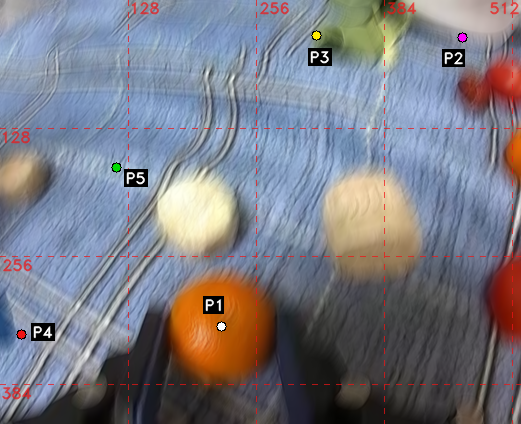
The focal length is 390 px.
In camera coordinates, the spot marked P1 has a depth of ten centimetres.
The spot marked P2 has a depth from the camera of twenty-five centimetres.
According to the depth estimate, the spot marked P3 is twenty-six centimetres from the camera.
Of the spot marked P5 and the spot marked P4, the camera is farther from the spot marked P5.
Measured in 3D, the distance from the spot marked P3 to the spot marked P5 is seventeen centimetres.
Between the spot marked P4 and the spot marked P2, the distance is thirty-four centimetres.
